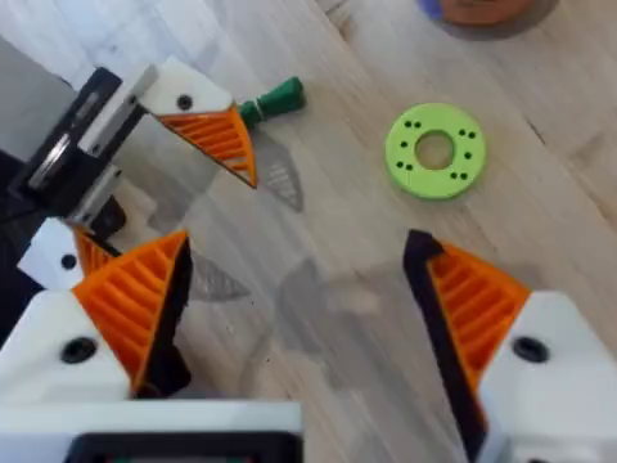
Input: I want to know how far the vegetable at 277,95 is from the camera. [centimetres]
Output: 44.6 centimetres
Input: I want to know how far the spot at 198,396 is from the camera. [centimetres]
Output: 47.3 centimetres
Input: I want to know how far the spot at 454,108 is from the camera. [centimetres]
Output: 42.9 centimetres
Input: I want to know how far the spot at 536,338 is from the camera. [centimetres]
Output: 12.0 centimetres
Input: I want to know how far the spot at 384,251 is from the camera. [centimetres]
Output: 45.3 centimetres
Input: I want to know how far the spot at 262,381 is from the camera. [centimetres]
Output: 46.5 centimetres
